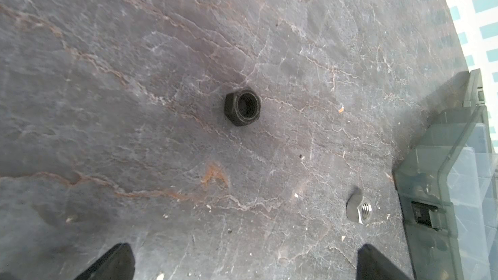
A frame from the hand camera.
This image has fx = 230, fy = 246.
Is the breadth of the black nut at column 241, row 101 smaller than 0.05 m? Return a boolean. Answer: True
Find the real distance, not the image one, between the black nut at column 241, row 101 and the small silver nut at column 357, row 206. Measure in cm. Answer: Best guess: 14.9 cm.
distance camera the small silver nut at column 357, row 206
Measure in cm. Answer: About 20.7 cm.
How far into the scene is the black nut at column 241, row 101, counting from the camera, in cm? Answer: It's about 14.4 cm away.
